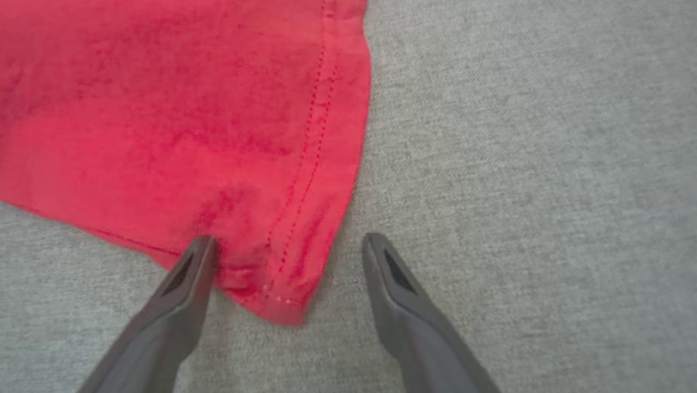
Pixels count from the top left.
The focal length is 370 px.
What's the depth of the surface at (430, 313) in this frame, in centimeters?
Approx. 8.0 cm

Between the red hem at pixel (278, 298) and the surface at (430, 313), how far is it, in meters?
Approx. 0.047 m

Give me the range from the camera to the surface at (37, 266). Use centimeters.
Approx. 10.7 cm

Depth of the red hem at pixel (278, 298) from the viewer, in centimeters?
Approx. 10.6 cm

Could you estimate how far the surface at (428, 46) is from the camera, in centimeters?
Approx. 13.7 cm

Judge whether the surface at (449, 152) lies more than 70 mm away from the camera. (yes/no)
Yes

